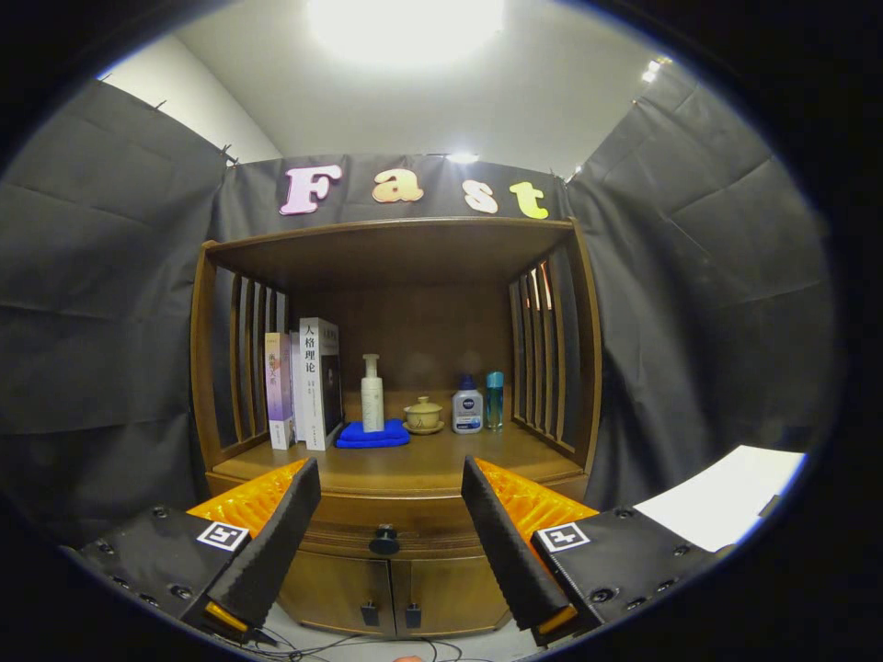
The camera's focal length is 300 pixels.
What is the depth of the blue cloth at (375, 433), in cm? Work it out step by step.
True span ≈ 12.5 cm
Edge pixels: (339, 436), (408, 432)
Apparent span = √((408 − 339)² + (436 − 432)²) = 69 px
Distance = focal length × true span / apparent span = 300 × 12.5 / 69 = 54.3 cm
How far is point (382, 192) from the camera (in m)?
1.179
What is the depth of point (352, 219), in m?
1.140
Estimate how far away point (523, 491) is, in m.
0.101
